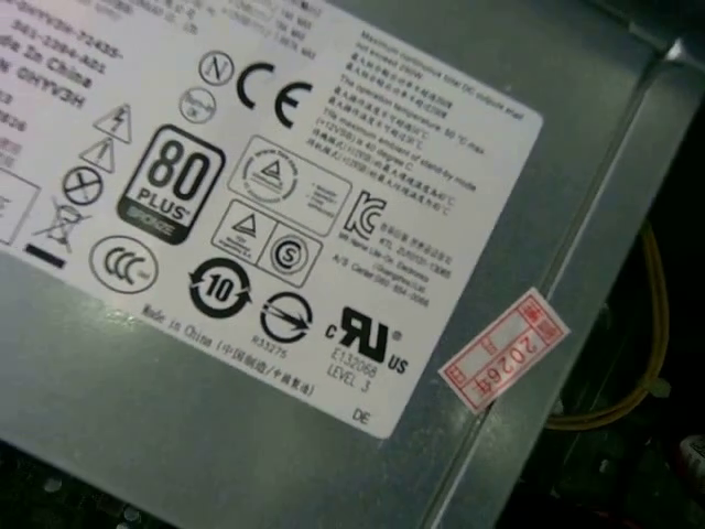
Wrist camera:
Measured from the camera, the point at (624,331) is 20.6 centimetres away.
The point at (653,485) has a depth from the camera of 20.2 centimetres.
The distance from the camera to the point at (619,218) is 5.2 centimetres.
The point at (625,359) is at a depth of 20.3 centimetres.
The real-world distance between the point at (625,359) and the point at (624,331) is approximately 1.3 centimetres.
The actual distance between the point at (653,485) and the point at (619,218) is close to 21.4 centimetres.
